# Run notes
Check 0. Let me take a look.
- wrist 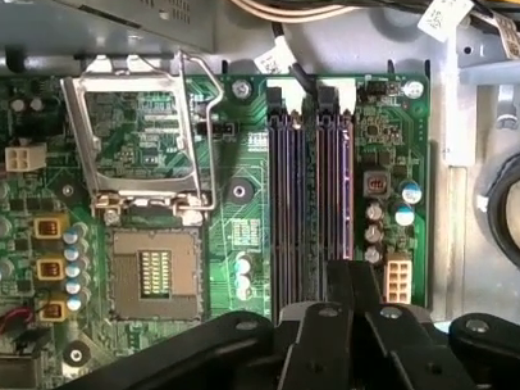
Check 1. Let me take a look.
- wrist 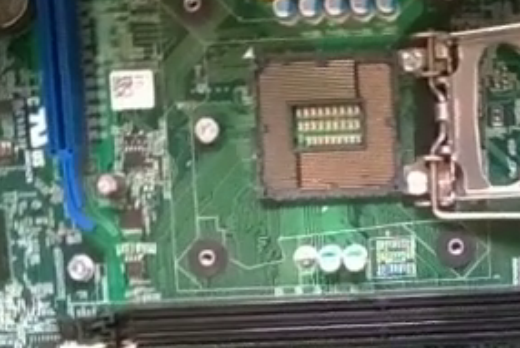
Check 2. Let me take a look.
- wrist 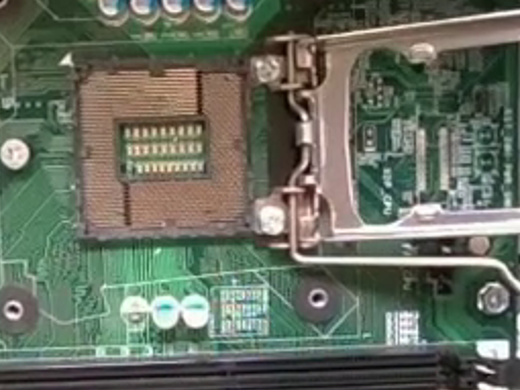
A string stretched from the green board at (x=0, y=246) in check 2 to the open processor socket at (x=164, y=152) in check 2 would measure 0.046 meters.
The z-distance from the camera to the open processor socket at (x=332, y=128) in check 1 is 0.213 meters.
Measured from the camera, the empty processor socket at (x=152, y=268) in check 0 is 0.221 meters away.
